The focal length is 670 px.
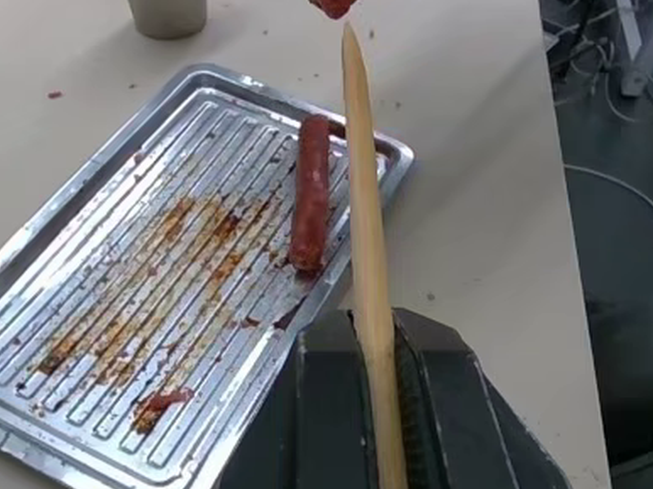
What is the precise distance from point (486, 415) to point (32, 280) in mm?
274

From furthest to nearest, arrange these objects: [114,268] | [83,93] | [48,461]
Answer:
[83,93] → [114,268] → [48,461]

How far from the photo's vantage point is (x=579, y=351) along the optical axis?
0.942 ft

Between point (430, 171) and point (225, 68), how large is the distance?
14.8 cm

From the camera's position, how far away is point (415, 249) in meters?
0.318

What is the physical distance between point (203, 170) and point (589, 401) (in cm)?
21.5

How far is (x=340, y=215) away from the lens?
32.5 centimetres

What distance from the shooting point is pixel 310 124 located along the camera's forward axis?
34.8 centimetres

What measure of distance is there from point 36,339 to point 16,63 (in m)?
0.220

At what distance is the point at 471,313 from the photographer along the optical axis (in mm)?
296

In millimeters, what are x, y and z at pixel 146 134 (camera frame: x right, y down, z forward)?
(-96, -58, 360)

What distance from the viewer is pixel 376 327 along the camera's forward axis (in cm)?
8.9

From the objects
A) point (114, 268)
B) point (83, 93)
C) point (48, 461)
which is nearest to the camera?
point (48, 461)

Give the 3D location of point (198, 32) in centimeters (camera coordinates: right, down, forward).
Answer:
(-8.3, -13.6, 44.1)

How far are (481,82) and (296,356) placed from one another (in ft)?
1.201

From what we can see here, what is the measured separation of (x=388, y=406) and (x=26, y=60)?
419 mm

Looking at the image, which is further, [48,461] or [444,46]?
[444,46]

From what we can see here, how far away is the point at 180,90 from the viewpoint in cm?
38.1

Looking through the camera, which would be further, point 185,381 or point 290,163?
point 290,163

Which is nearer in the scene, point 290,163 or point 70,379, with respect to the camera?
point 70,379

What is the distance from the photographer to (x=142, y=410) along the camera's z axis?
0.853 feet

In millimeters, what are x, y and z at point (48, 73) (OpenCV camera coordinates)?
(-171, -105, 416)

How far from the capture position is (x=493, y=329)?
0.958 ft
